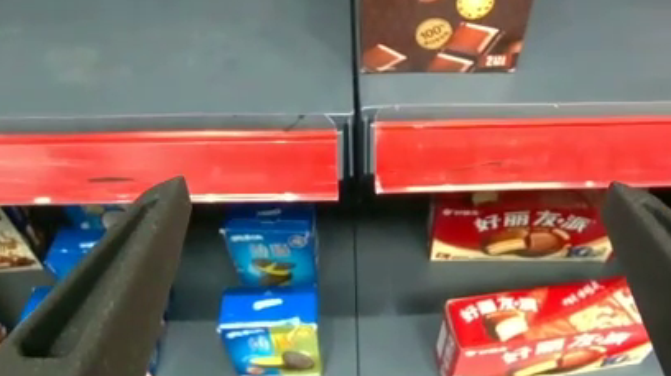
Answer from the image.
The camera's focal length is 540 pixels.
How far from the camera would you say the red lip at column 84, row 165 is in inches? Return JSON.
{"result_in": 12.0}
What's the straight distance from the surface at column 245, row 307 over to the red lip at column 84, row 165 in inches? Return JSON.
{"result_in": 11.7}
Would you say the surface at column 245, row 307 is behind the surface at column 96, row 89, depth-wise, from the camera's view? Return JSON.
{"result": true}
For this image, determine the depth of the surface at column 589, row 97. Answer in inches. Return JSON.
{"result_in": 11.6}
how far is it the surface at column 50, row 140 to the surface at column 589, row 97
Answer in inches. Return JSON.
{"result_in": 11.7}
